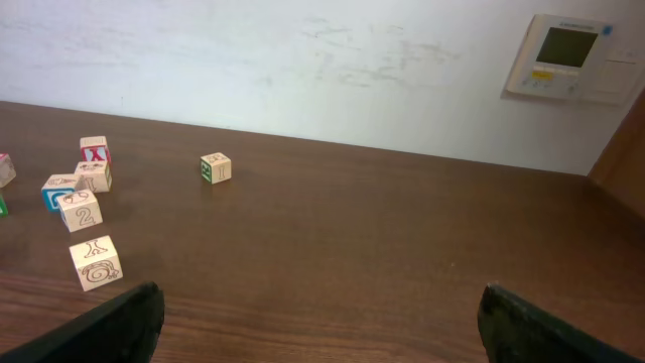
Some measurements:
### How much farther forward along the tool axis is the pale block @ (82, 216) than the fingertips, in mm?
216 millimetres

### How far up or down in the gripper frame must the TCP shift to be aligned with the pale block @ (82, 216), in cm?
10.2 centimetres down

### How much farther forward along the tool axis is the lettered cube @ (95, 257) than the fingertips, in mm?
148 millimetres

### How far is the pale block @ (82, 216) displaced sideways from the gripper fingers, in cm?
24.7 centimetres to the left

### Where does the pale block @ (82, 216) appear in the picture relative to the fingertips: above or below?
above

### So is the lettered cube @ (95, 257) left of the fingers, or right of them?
left

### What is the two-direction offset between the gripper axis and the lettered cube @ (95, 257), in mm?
190 millimetres to the left, 101 millimetres down

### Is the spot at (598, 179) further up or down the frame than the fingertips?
up

